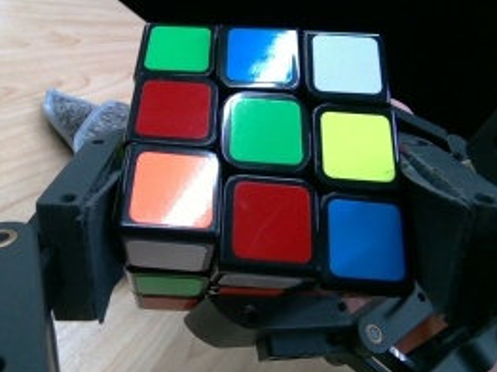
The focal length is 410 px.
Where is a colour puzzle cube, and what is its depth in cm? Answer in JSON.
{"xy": [260, 213], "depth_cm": 8.3}
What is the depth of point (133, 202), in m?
0.083
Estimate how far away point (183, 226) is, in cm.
8.1
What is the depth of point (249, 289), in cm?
8.9
